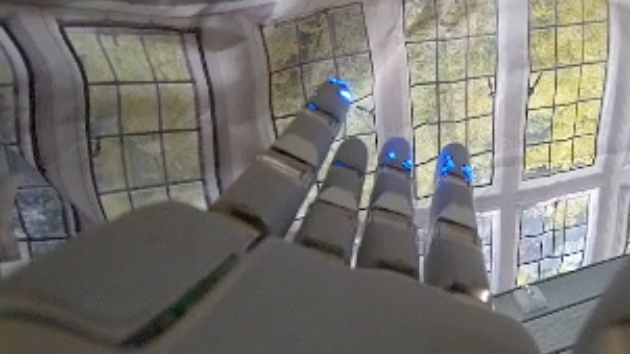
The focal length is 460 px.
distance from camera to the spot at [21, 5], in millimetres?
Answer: 740 millimeters
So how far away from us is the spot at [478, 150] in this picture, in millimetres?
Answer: 824 millimeters
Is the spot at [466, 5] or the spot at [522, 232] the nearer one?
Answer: the spot at [466, 5]
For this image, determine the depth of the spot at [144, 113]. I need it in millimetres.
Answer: 791 millimeters
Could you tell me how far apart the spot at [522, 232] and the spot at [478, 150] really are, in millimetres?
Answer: 220 millimeters
